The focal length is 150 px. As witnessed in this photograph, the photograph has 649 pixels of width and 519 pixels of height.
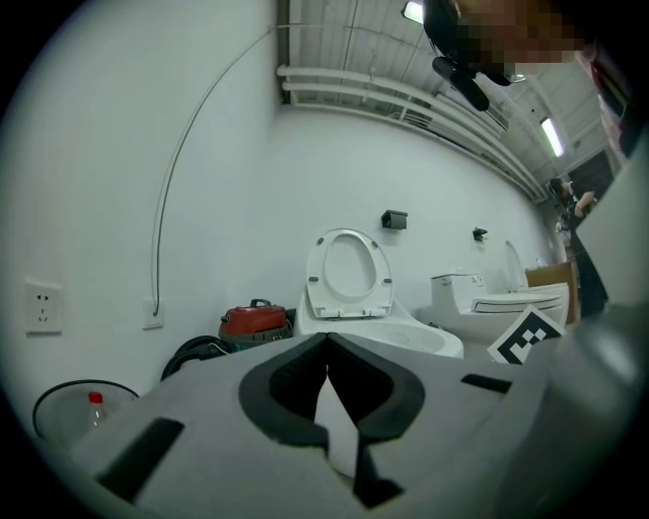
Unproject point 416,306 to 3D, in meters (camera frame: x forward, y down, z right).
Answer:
(1.004, 0.356, 0.675)

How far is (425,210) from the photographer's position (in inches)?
46.91

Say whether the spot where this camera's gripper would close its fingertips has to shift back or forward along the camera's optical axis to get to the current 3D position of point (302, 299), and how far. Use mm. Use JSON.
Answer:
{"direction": "forward", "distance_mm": 439}

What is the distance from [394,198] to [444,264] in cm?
70.7

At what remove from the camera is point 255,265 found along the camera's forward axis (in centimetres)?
93.8

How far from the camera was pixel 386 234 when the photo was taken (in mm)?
1096

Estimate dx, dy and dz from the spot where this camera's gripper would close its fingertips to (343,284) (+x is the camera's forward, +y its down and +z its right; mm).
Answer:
(504, 52, 68)

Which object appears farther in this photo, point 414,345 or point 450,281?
point 450,281

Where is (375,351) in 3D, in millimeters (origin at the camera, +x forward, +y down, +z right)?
(79, 54, 30)

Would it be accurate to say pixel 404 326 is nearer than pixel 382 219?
Yes

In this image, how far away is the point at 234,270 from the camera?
2.916ft

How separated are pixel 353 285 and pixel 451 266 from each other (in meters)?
1.112

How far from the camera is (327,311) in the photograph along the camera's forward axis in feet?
1.769

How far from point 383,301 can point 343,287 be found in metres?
0.176

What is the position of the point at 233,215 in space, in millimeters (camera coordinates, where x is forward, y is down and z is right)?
(838, -264, -554)

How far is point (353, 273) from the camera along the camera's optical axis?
2.160 ft

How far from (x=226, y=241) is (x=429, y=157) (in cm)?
215.8

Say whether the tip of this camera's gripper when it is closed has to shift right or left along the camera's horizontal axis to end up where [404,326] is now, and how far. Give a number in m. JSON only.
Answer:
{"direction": "right", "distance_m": 0.257}

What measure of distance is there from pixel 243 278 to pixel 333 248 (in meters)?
0.620

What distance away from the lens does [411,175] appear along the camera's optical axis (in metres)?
1.259

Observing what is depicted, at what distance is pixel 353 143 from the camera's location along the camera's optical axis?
1.270 metres

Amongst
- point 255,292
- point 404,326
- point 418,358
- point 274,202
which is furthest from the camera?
point 274,202

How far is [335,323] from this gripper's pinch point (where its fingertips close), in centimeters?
45.2

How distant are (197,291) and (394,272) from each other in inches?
45.99

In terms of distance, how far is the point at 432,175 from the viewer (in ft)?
4.288

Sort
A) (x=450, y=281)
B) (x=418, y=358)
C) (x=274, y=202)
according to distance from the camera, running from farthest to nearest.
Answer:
1. (x=274, y=202)
2. (x=450, y=281)
3. (x=418, y=358)
